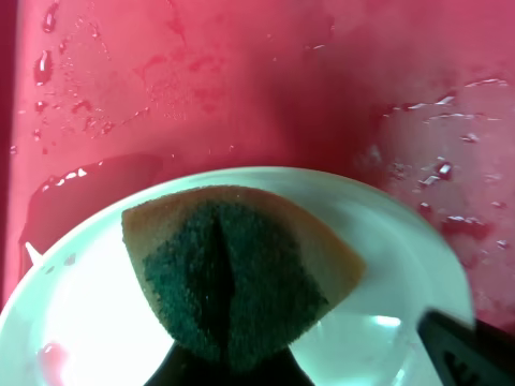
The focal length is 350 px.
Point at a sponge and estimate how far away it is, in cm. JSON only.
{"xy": [247, 268], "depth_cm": 7.1}
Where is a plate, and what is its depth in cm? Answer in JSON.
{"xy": [79, 336], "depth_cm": 13.6}
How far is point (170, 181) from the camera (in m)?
0.12
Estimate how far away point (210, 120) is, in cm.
11.8
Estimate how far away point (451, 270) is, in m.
0.15
